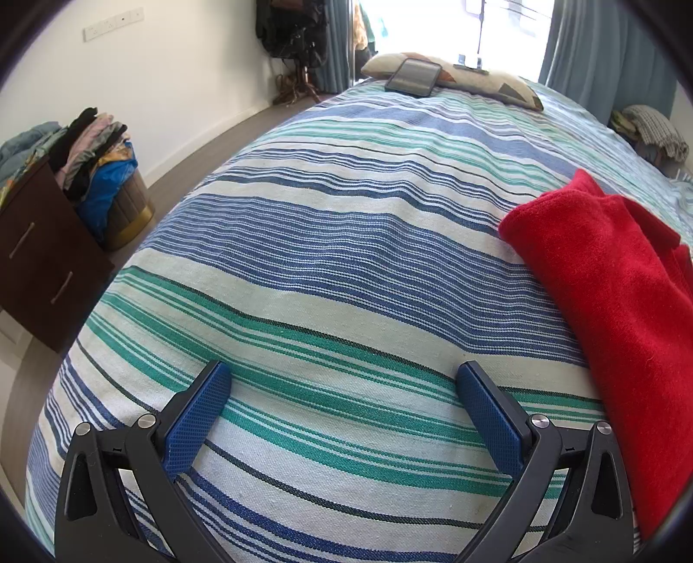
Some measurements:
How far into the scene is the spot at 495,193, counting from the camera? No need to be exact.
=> 0.15m
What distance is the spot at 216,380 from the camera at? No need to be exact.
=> 0.09m
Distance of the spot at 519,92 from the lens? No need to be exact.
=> 0.34m
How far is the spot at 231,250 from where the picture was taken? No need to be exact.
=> 0.12m
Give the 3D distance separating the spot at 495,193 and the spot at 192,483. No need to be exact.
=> 0.22m
